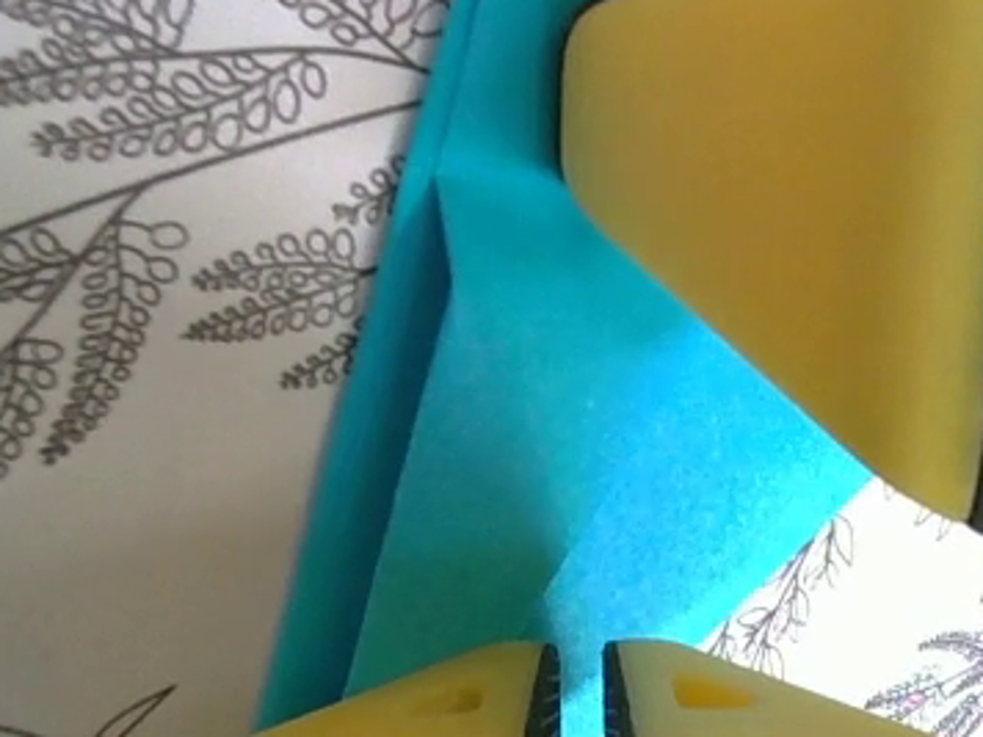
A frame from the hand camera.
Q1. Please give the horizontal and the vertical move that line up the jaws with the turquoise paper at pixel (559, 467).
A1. Left by 2 millimeters / up by 17 millimeters.

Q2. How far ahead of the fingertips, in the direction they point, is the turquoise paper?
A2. 8 millimeters.

